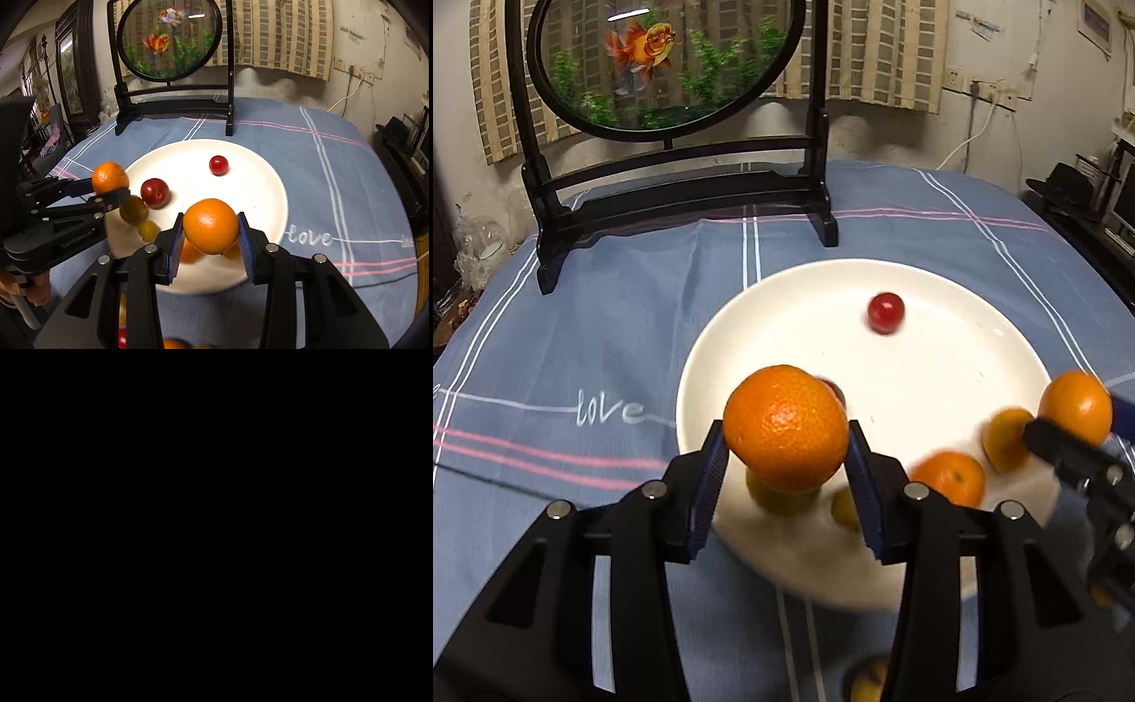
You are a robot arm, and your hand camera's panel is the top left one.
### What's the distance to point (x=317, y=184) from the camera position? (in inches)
Approximately 9.5 in.

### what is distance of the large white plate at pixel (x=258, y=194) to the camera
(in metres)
Approximately 0.237 m.

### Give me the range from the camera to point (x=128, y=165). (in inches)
Approximately 12.1 in.

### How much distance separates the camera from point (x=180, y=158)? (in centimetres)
Approximately 29.8 cm.

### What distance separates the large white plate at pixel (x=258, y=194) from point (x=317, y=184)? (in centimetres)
Approximately 11.5 cm.

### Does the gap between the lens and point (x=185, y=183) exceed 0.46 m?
No.

